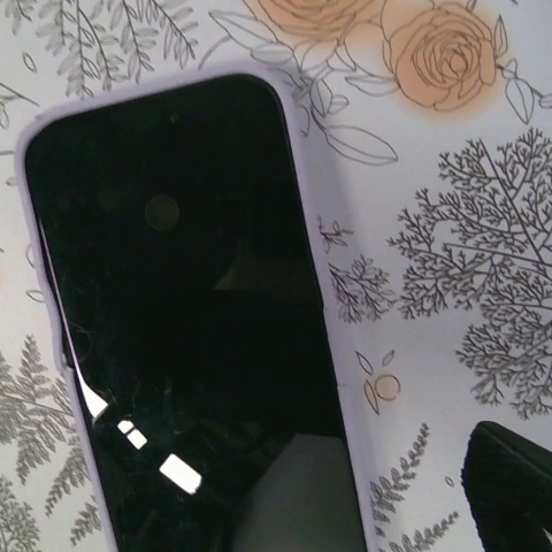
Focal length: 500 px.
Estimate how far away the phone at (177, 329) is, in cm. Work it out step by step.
Real span ≈ 7.3 cm
Edges: (59, 351), (322, 304)
Span in the image = √((322 - 59)² + (351 - 304)²) = 267 px
Depth = focal length × real span / span in the image = 500 × 7.3 / 267 = 13.7 cm
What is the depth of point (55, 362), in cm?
15.0
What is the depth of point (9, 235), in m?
0.146
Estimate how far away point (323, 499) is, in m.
0.135
